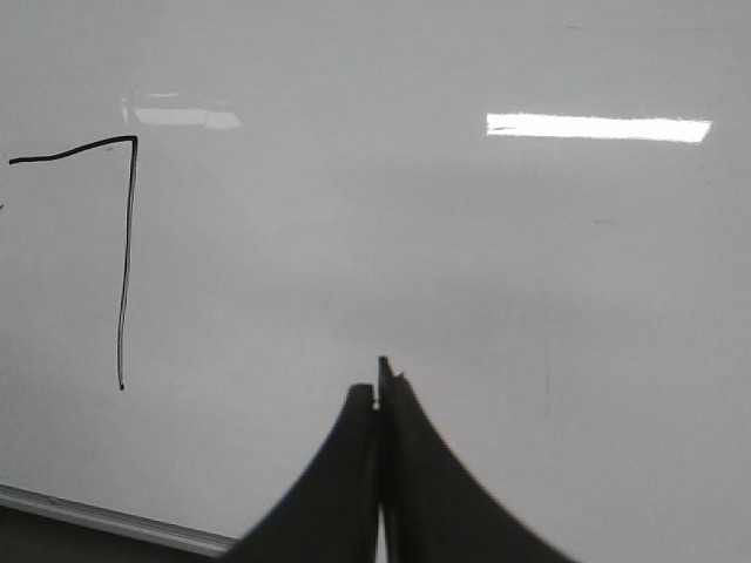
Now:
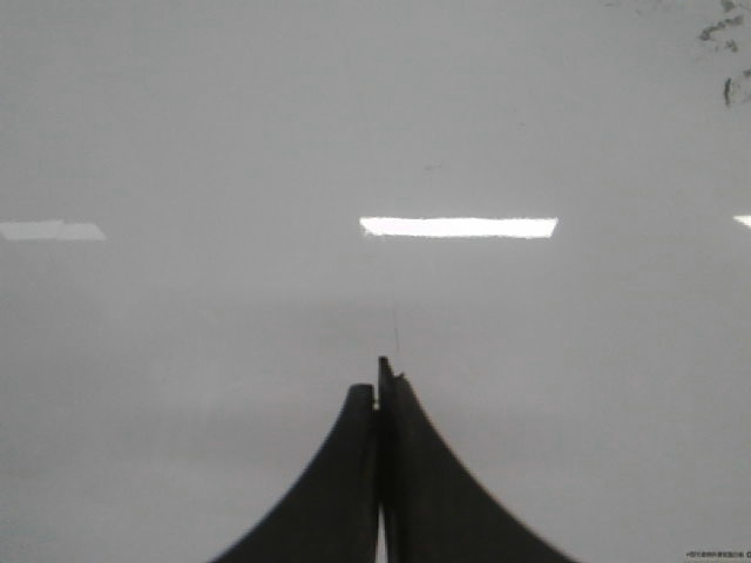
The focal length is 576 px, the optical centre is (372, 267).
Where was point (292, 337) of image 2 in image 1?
[449, 371]
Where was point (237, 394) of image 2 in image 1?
hidden
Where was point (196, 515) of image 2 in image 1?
hidden
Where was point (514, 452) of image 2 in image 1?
[655, 506]
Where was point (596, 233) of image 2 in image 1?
out of view
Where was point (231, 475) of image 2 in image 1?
hidden
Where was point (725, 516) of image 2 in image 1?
out of view
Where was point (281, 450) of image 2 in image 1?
hidden
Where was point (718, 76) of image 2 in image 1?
out of view
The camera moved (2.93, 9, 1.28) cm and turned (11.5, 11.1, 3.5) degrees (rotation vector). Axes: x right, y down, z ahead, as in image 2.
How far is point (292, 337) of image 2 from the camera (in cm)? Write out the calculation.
Match in image 1: (449, 371)
Lens distortion: small
Corrected for the turn = (449, 371) rotated by (-11.5, -11.1, -3.5) degrees = (348, 494)
Disparity in y = 494 − 337 = 157 px
Pixels from centre = 494 − 267 = 227 px
Depth = (focal length × move down − pixels from centre × move ahead) / disparity = (576 × 9 − 227 × 1.28) / 157 = (5184 − 290.56) / 157 = 4893.44 / 157 = 31.2 cm
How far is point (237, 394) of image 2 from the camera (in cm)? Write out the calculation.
Match in image 1: hidden, so can't triangulate
Estimated depth ≈ 31.6 cm
